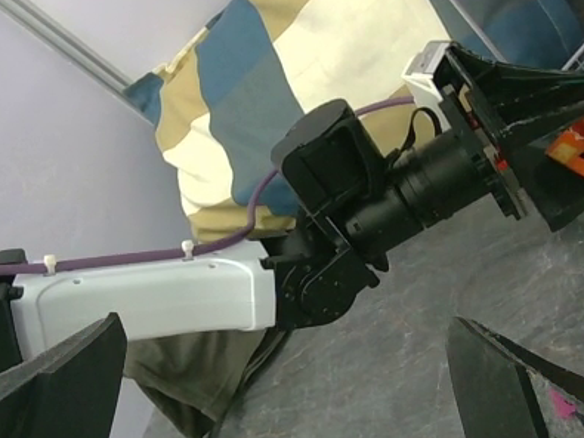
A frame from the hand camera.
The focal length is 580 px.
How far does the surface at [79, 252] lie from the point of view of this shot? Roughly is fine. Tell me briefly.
Close to 94 centimetres.
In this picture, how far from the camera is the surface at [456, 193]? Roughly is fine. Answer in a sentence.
I'd estimate 40 centimetres.
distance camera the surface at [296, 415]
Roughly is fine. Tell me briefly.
Around 60 centimetres.
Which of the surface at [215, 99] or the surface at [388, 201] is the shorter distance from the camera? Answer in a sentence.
It's the surface at [388, 201].
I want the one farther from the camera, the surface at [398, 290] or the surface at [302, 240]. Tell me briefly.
Farther: the surface at [398, 290]
